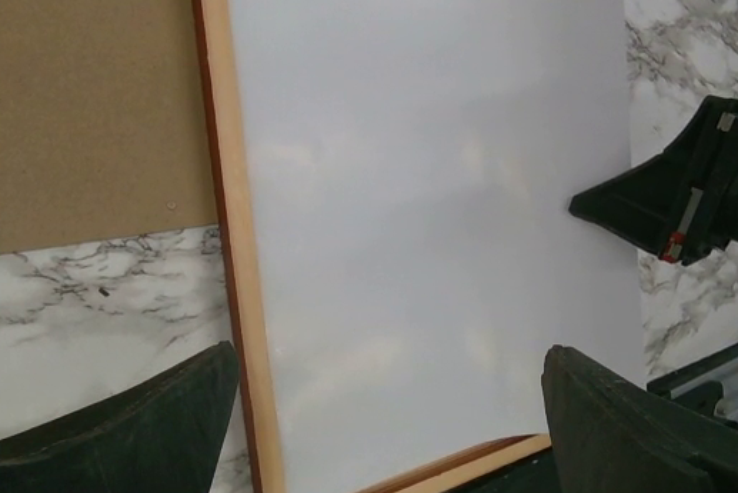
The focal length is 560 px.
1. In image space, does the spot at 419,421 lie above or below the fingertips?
Below
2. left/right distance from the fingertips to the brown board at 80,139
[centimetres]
Left: 16.7 centimetres
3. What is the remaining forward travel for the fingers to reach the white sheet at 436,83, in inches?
11.8 inches
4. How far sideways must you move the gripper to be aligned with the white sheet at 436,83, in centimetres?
Right: 2.1 centimetres
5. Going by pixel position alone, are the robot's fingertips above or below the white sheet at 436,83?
Below
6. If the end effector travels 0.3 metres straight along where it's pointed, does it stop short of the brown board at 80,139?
No
